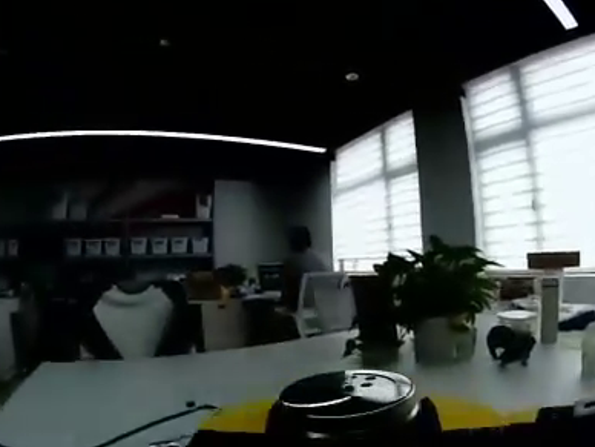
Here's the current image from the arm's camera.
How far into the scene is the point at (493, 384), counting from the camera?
0.56 meters.

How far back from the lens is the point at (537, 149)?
1.89 meters.

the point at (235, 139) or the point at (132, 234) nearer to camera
The point at (235, 139).

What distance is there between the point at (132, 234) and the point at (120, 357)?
4.05 meters.

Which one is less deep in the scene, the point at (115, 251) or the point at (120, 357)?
The point at (120, 357).

